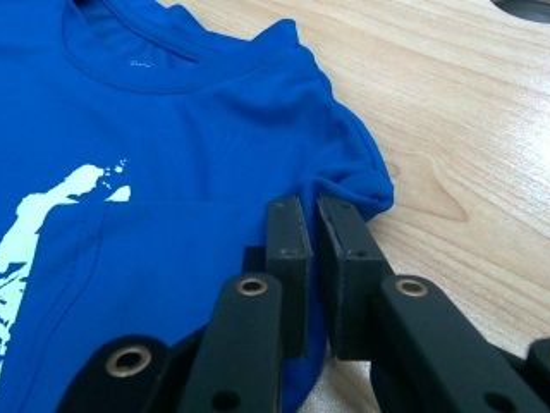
Depth check: which is nearer the camera, the surface at x=483, y=193 or the surface at x=293, y=234? -> surface at x=293, y=234
What is the distance between the surface at x=483, y=193 and the surface at x=150, y=245, measured point to point? [cm] Round it. -> 10
Work out how far the surface at x=444, y=69 is from the surface at x=408, y=117. [cm] Round it. -> 3
